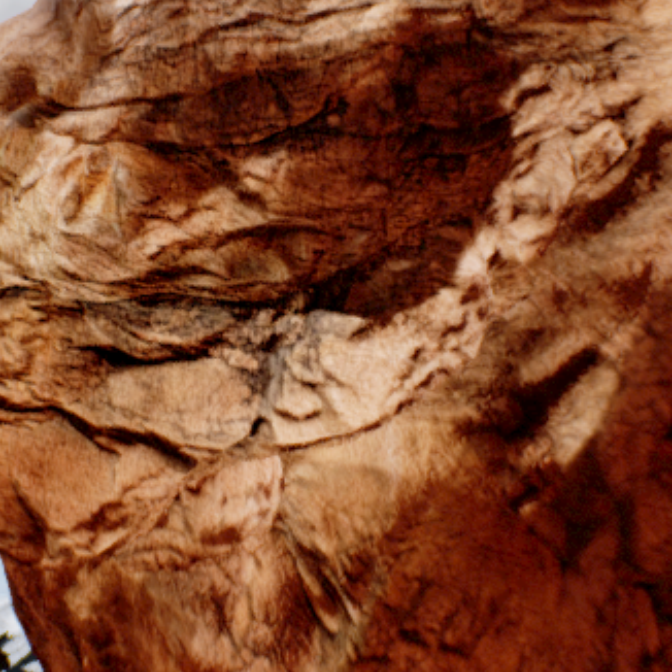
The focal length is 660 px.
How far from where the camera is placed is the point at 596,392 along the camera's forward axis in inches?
363

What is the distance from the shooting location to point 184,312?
1151 centimetres

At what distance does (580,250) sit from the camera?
9556mm

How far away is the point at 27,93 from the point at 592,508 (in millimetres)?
13557

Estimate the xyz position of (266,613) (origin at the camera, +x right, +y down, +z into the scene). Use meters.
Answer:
(-0.99, 3.70, 9.20)

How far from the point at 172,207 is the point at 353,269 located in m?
3.76

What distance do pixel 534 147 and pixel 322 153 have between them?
3418 millimetres

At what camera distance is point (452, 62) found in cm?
1103

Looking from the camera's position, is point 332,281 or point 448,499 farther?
point 332,281

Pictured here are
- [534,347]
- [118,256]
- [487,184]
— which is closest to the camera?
[534,347]

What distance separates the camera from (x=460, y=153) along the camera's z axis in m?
10.9

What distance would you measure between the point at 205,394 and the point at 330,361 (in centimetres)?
217

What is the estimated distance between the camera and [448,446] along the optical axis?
9.11 metres

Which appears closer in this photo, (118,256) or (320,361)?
(320,361)

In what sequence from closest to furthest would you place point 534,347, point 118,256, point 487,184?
1. point 534,347
2. point 487,184
3. point 118,256

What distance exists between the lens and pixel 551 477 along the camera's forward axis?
29.7 feet

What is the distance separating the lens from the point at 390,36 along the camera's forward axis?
10.8 metres

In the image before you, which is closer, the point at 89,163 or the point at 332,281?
the point at 332,281

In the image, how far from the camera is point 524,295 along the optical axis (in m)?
9.83

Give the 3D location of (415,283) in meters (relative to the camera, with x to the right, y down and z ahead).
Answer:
(1.23, -0.89, 10.84)

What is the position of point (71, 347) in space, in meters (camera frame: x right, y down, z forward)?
(-4.85, 0.19, 11.61)

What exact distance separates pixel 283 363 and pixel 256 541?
2618 millimetres

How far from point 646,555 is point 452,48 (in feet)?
26.5
